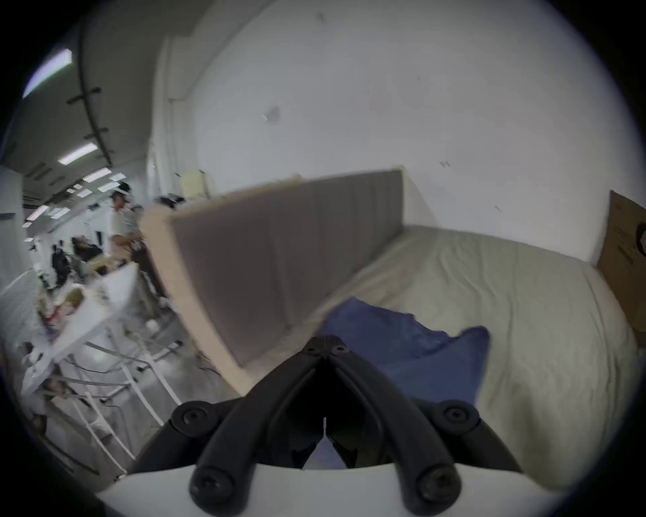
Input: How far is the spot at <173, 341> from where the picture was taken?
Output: 106.2 cm
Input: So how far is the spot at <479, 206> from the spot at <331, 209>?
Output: 92.9 cm
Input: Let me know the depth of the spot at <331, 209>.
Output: 50.4 cm
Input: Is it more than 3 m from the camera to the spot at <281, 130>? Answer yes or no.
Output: no
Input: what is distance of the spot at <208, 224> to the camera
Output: 25.7 cm
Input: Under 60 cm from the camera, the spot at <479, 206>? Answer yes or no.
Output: no
